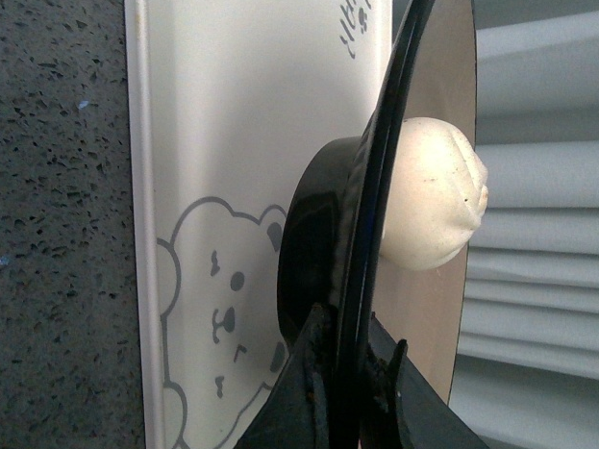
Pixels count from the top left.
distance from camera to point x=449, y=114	19.8 cm
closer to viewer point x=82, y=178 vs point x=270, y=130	Point x=82, y=178
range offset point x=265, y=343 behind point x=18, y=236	10.4 cm
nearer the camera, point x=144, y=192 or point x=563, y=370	Point x=144, y=192
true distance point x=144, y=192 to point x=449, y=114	15.5 cm
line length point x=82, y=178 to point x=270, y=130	10.7 cm
